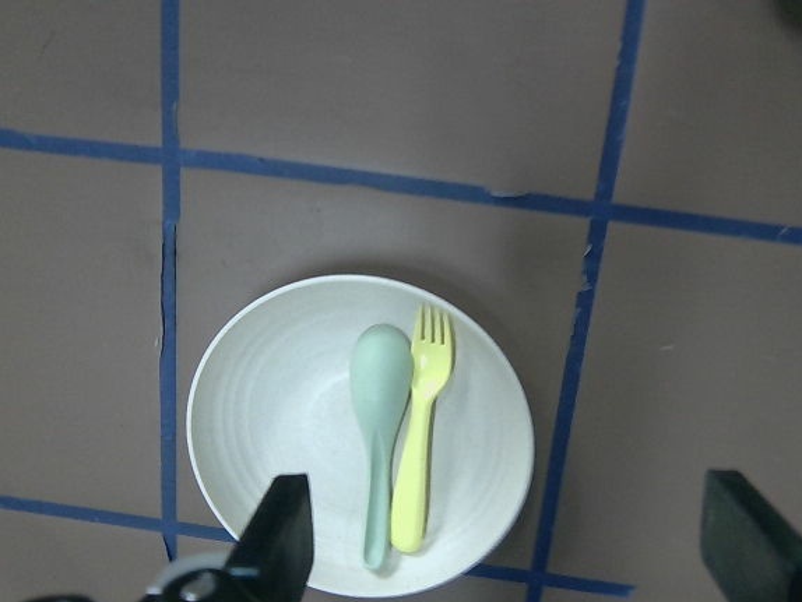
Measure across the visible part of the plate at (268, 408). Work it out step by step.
Real span ≈ 20.1 cm
Edge pixels: (215, 338), (509, 528)
Apparent span = √((509 − 215)² + (528 − 338)²) = 350 px
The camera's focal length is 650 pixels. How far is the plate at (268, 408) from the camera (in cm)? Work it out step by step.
Depth = focal length × real span / apparent span = 650 × 20.1 / 350 = 37.3 cm
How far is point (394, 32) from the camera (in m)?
0.338
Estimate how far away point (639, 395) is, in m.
0.387
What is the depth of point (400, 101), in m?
0.347
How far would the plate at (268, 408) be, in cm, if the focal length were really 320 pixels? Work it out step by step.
Depth = focal length × real span / apparent span = 320 × 20.1 / 350 = 18.4 cm
